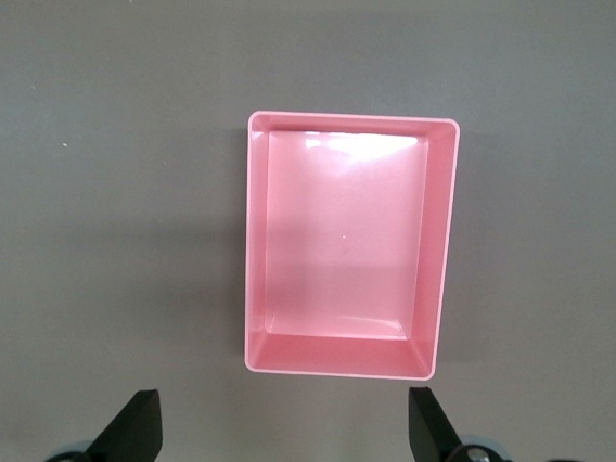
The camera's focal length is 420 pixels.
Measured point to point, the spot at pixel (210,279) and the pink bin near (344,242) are 20.3 cm apart.
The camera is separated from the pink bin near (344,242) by 60.1 cm.
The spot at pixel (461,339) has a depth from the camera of 61.6 cm.
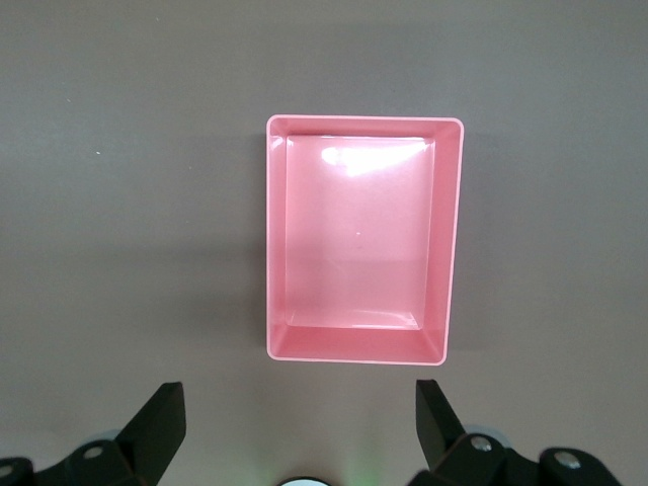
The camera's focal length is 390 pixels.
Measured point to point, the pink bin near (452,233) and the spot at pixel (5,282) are 70.4 cm apart.
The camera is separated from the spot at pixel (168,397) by 13.6 cm.
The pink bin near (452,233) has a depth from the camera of 50.3 cm.
